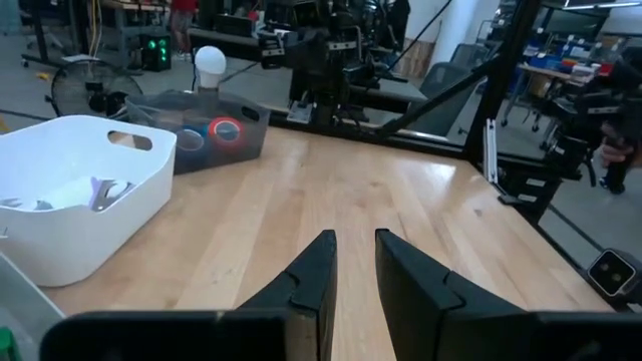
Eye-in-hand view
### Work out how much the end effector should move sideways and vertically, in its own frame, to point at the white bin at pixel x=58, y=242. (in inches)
Left by 8.3 in / down by 2.7 in.

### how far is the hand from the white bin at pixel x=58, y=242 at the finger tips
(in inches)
9.9 in.

